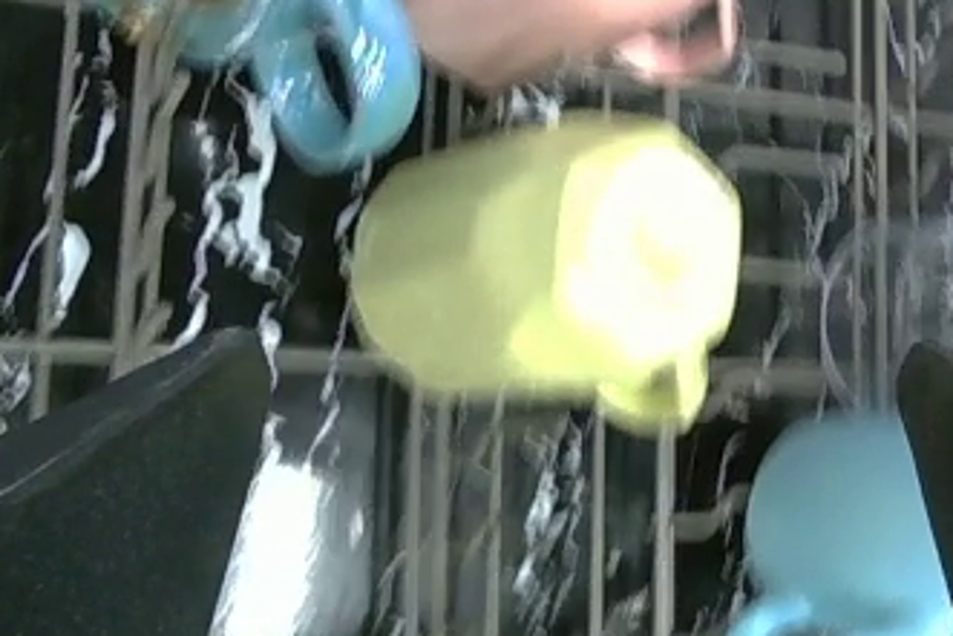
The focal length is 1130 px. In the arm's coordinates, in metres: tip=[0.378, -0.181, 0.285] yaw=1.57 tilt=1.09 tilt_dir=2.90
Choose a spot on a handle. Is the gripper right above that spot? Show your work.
Handle: pixel (352, 7)
Spot straight below the gripper: (261, 396)
Offset right in the image ~ -0.005 m (as if seen from straight overhead; perspective puts the point's pixel right of the landing spot)
Offset up in the image ~ 0.096 m
Image right, in the arm's axes = (cos(yaw), sin(yaw)) = (cos(1.57), sin(1.57)) = (0.001, 1.000)
Image up, in the arm's axes = (-sin(yaw), cos(yaw)) = (-1.000, 0.001)
Move = offset right * image right + offset up * image up = -0.005 * (0.001, 1.000) + 0.096 * (-1.000, 0.001) = (-0.096, -0.005) m
Target = tip + move = (0.378, -0.181) + (-0.096, -0.005) = (0.282, -0.186) m
Distance to move = sqrt((-0.096)**2 + (-0.005)**2) = 0.096 m
Lined up (within 0.02 m)? 0.096 >= 0.02, so no
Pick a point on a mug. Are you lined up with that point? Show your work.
Mug: pixel (845, 568)
Spot straight below the gripper: (261, 396)
Offset right in the image ~ 0.173 m
Offset up in the image ~ -0.053 m
Image right, in the arm's axes = (cos(yaw), sin(yaw)) = (cos(1.57), sin(1.57)) = (0.001, 1.000)
Image up, in the arm's axes = (-sin(yaw), cos(yaw)) = (-1.000, 0.001)
Move = offset right * image right + offset up * image up = 0.173 * (0.001, 1.000) + (-0.053) * (-1.000, 0.001) = (0.053, 0.173) m
Target = tip + move = (0.378, -0.181) + (0.053, 0.173) = (0.431, -0.008) m
Distance to move = sqrt(0.053**2 + 0.173**2) = 0.181 m
Lined up (within 0.02 m)? 0.181 >= 0.02, so no
